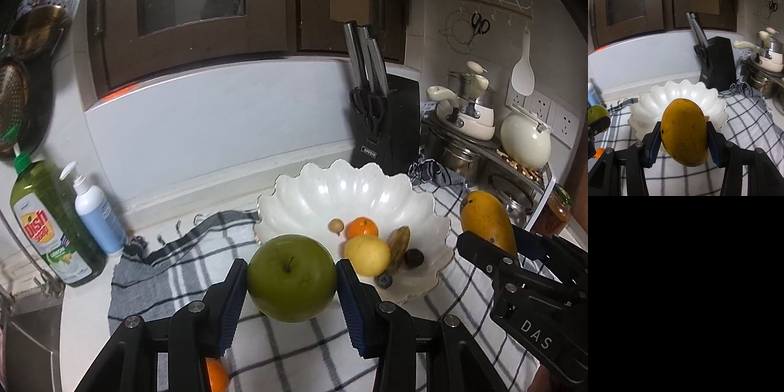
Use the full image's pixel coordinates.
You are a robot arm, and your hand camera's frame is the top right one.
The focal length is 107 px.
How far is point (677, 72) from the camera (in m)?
0.485
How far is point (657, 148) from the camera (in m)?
0.085
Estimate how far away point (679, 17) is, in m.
0.390
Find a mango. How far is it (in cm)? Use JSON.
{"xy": [684, 132], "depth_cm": 9.0}
